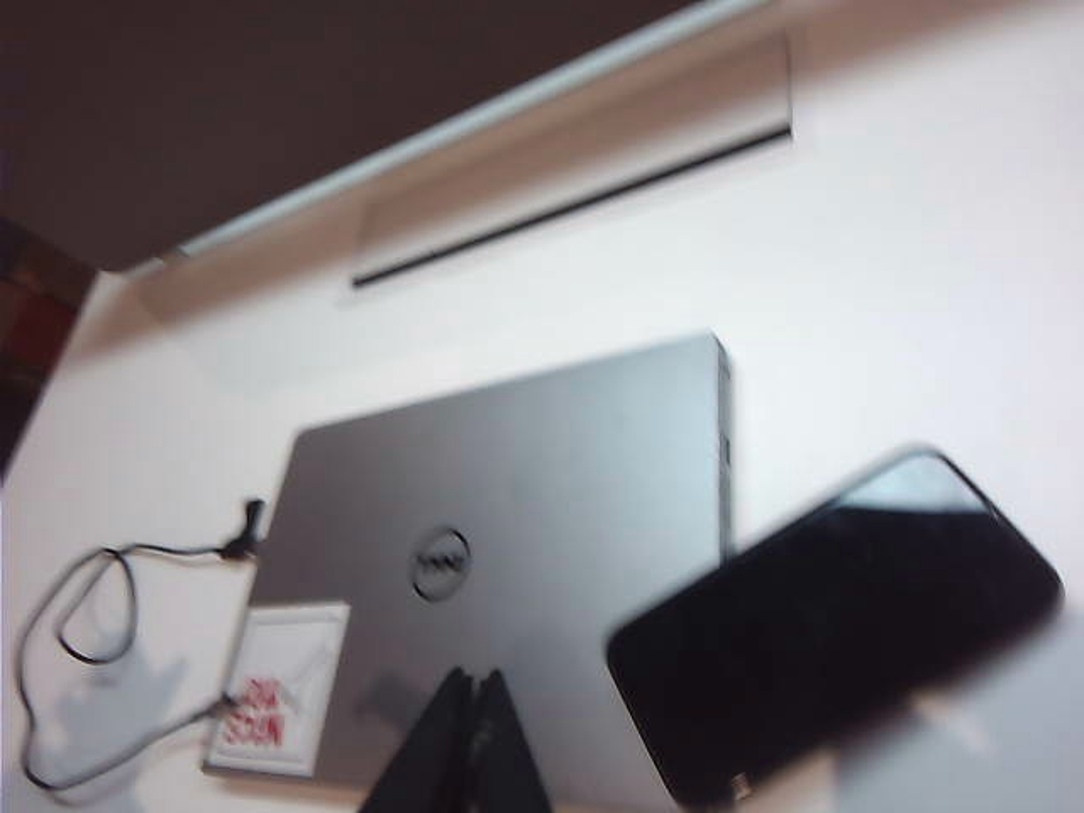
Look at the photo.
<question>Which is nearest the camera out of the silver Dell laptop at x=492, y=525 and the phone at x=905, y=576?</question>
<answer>phone</answer>
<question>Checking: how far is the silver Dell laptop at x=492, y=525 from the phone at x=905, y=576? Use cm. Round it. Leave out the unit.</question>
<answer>21</answer>
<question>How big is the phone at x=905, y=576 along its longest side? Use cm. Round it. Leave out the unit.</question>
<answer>16</answer>
